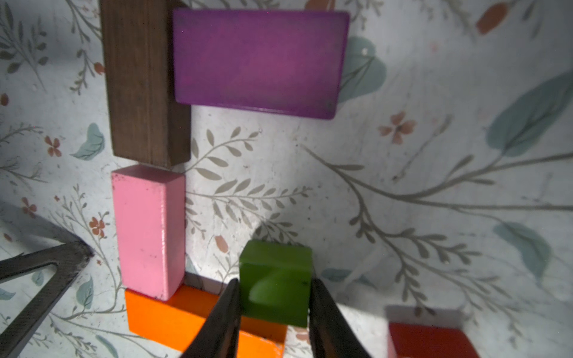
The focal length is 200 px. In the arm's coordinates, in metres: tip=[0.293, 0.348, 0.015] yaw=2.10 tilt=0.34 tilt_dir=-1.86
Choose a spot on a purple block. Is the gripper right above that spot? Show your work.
Purple block: pixel (260, 62)
Going straight down, the gripper lands at: (278, 290)
Gap right in the picture ≈ -0.004 m
Gap up in the picture ≈ 0.089 m
Picture right, in the arm's axes = (cos(yaw), sin(yaw)) = (cos(2.10), sin(2.10)) = (-0.505, 0.863)
Picture up, in the arm's axes = (-sin(yaw), cos(yaw)) = (-0.863, -0.505)
Move = gap right * picture right + gap up * picture up = -0.004 * (-0.505, 0.863) + 0.089 * (-0.863, -0.505) = (-0.075, -0.048) m
Goal = tip + move = (0.293, 0.348) + (-0.075, -0.048) = (0.218, 0.300) m
Distance to move = sqrt((-0.075)^2 + (-0.048)^2) = 0.089 m
Lined up (within 0.02 m)? 0.089 >= 0.02, so no
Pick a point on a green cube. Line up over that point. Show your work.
Green cube: pixel (275, 266)
Going straight down, the gripper lands at: (278, 290)
Gap right in the picture ≈ 0.002 m
Gap up in the picture ≈ 0.019 m
Picture right, in the arm's axes = (cos(yaw), sin(yaw)) = (cos(2.10), sin(2.10)) = (-0.505, 0.863)
Picture up, in the arm's axes = (-sin(yaw), cos(yaw)) = (-0.863, -0.505)
Move = gap right * picture right + gap up * picture up = 0.002 * (-0.505, 0.863) + 0.019 * (-0.863, -0.505) = (-0.017, -0.008) m
Goal = tip + move = (0.293, 0.348) + (-0.017, -0.008) = (0.276, 0.340) m
Distance to move = sqrt((-0.017)^2 + (-0.008)^2) = 0.019 m
Already lined up (within 0.02 m)? 0.019 < 0.02, so yes
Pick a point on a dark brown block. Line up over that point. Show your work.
Dark brown block: pixel (143, 83)
Going straight down, the gripper lands at: (278, 290)
Gap right in the picture ≈ -0.051 m
Gap up in the picture ≈ 0.084 m
Picture right, in the arm's axes = (cos(yaw), sin(yaw)) = (cos(2.10), sin(2.10)) = (-0.505, 0.863)
Picture up, in the arm's axes = (-sin(yaw), cos(yaw)) = (-0.863, -0.505)
Move = gap right * picture right + gap up * picture up = -0.051 * (-0.505, 0.863) + 0.084 * (-0.863, -0.505) = (-0.047, -0.086) m
Goal = tip + move = (0.293, 0.348) + (-0.047, -0.086) = (0.246, 0.262) m
Distance to move = sqrt((-0.047)^2 + (-0.086)^2) = 0.098 m
Already lined up (within 0.02 m)? 0.098 >= 0.02, so no
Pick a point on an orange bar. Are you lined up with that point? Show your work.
Orange bar: pixel (173, 319)
Going straight down, the gripper lands at: (278, 290)
Gap right in the picture ≈ -0.054 m
Gap up in the picture ≈ -0.022 m
Picture right, in the arm's axes = (cos(yaw), sin(yaw)) = (cos(2.10), sin(2.10)) = (-0.505, 0.863)
Picture up, in the arm's axes = (-sin(yaw), cos(yaw)) = (-0.863, -0.505)
Move = gap right * picture right + gap up * picture up = -0.054 * (-0.505, 0.863) + (-0.022) * (-0.863, -0.505) = (0.046, -0.035) m
Goal = tip + move = (0.293, 0.348) + (0.046, -0.035) = (0.339, 0.313) m
Distance to move = sqrt(0.046^2 + (-0.035)^2) = 0.058 m
Lined up (within 0.02 m)? 0.058 >= 0.02, so no
